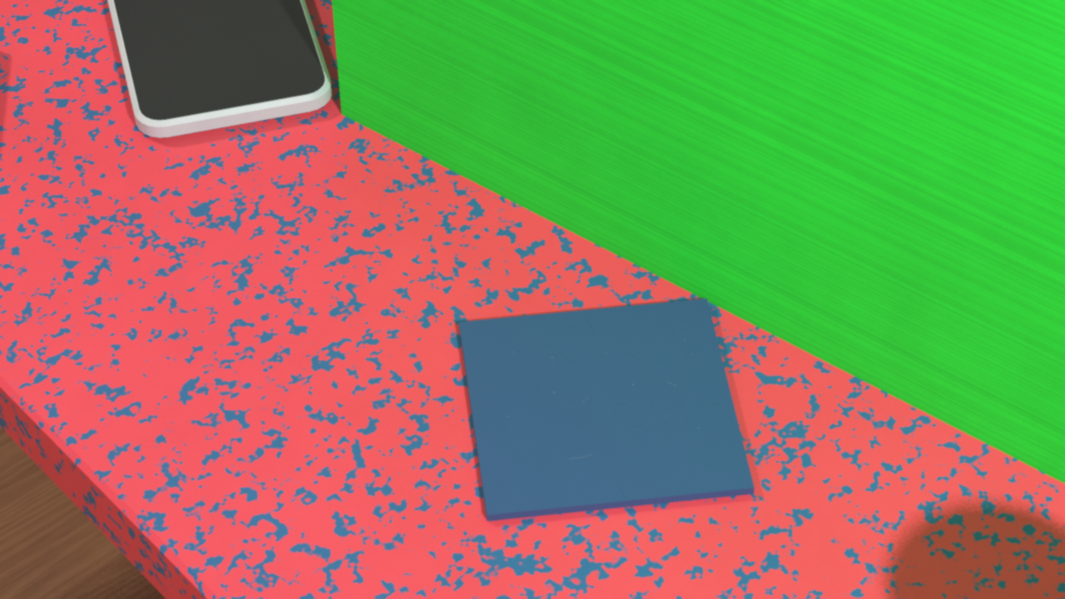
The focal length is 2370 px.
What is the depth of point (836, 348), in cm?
76.5
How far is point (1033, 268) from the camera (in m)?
0.69
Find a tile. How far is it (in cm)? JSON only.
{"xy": [601, 410], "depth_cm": 75.4}
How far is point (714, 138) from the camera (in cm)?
74.2
